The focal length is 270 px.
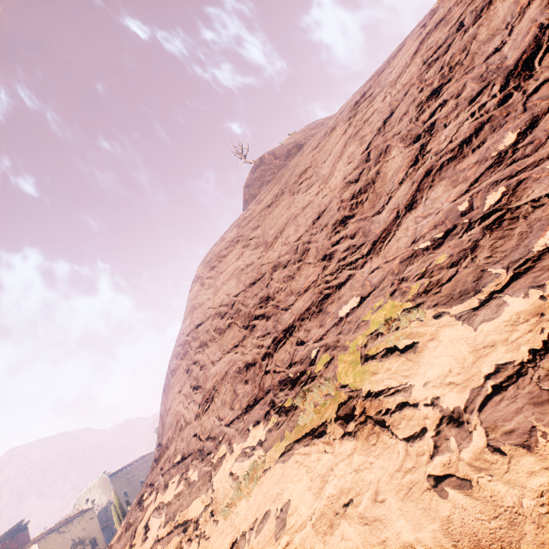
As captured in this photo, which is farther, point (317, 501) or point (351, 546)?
point (317, 501)

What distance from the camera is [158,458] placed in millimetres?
8594

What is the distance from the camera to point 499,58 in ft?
14.3

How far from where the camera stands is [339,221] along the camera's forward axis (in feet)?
22.2

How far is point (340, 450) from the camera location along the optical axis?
2.40 meters

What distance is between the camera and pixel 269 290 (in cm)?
805

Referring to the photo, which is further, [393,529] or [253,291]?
[253,291]

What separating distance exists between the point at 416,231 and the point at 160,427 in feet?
33.3

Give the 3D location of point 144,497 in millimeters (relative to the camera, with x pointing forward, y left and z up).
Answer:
(7219, 3418, -5854)

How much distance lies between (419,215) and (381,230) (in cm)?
86

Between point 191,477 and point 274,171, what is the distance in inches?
929

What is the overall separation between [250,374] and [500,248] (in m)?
5.24

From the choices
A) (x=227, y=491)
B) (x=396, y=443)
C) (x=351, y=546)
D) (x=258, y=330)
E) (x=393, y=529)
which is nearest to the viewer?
(x=393, y=529)

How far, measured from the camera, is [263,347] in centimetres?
645

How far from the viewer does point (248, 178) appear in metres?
27.5

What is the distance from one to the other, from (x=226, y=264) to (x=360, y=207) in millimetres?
7161

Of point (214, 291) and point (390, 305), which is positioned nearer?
point (390, 305)

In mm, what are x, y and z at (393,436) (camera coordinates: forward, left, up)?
(1996, -864, -1176)

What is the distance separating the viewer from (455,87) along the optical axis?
16.5ft

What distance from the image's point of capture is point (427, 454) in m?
1.65

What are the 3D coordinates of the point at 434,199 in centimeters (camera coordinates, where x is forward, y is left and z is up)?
(417, -243, 114)

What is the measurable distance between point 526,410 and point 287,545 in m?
1.92

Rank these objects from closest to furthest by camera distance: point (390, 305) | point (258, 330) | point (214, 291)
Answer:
point (390, 305) < point (258, 330) < point (214, 291)
